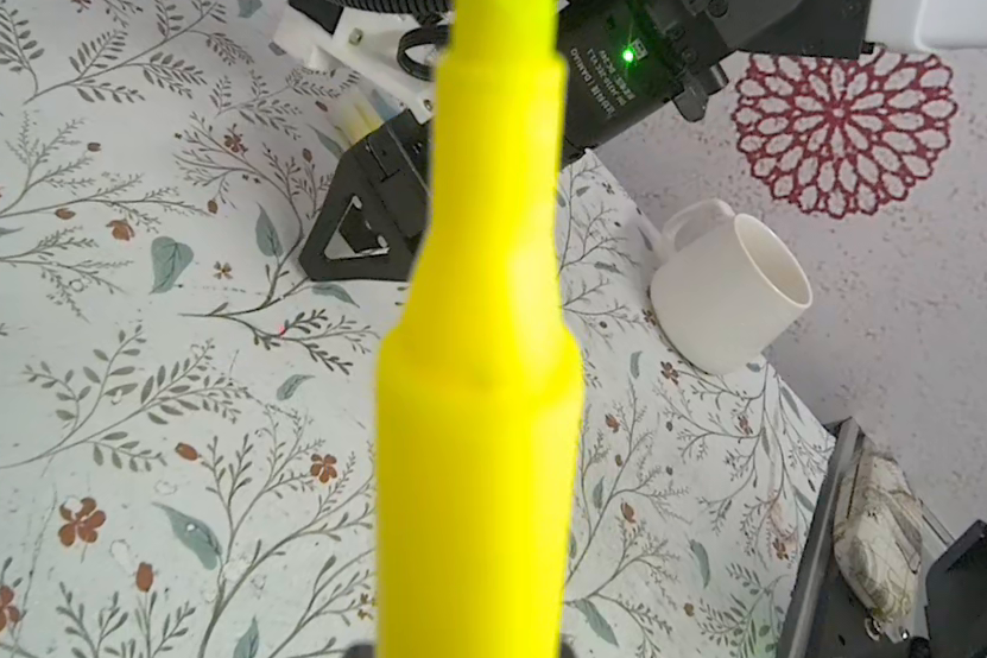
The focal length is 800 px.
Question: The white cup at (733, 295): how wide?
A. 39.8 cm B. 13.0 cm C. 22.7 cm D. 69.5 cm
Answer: B.

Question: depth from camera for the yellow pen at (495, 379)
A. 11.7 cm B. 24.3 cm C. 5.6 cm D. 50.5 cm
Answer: C.

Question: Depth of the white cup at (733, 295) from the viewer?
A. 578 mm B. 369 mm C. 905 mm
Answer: A.

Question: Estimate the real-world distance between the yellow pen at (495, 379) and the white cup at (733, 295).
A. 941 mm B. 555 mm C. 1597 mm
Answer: B.

